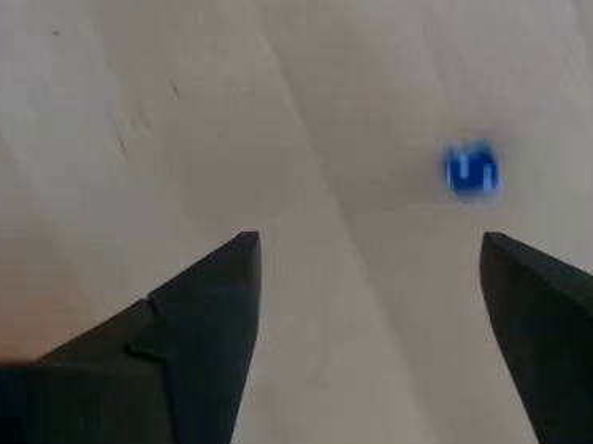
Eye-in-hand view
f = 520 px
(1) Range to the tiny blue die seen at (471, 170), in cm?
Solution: The depth is 16.4 centimeters.
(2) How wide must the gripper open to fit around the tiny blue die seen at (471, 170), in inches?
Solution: Roughly 0.7 inches.
